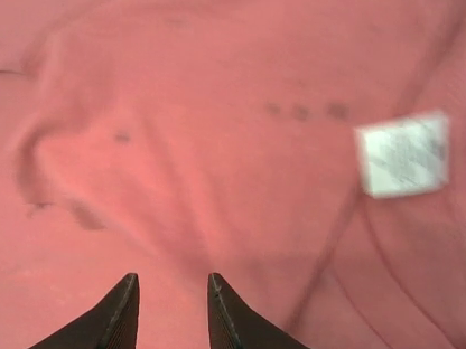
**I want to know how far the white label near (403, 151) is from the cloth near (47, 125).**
19.8 cm

